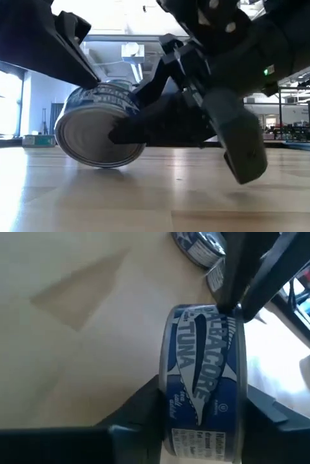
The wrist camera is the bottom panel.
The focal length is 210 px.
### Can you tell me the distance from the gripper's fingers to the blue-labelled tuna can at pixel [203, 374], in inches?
Roughly 1.2 inches.

